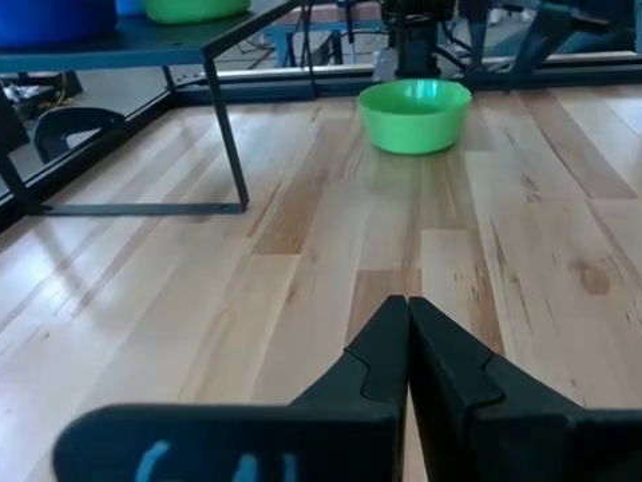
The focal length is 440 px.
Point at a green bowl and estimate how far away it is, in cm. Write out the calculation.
Position in the image: (395, 101)
Opposite edges: (361, 117), (464, 117)
Size in pixels = 464 - 361 = 103 px
Physical size ≈ 10.5 cm
Distance from the camera = focal length * physical size / size in pixels = 440 * 10.5 / 103 = 44.9 cm
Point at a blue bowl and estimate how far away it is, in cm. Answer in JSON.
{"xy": [18, 24], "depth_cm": 31.3}
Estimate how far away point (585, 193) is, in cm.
36.5
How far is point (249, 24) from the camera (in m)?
0.364
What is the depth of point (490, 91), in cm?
59.9
